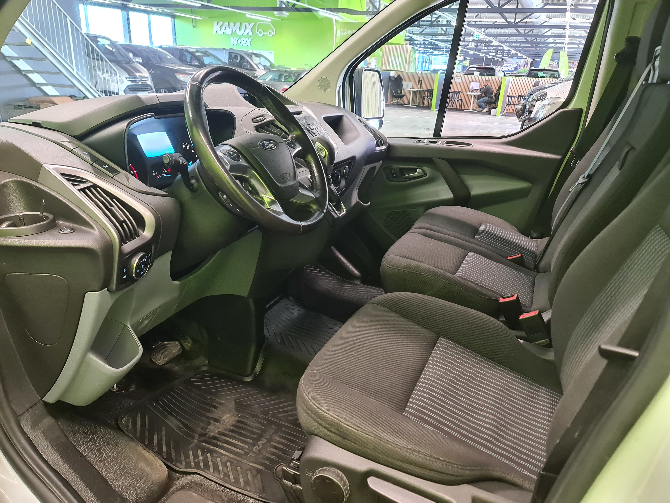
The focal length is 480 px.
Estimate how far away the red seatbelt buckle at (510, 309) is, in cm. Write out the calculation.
Opposite edges: (507, 296), (515, 329)
Real span: about 8.4 cm
Span in pixels = sqrt((515 - 507)^2 + (329 - 296)^2) = 34 px
Depth = focal length * real span / span in pixels = 480 * 8.4 / 34 = 118.6 cm
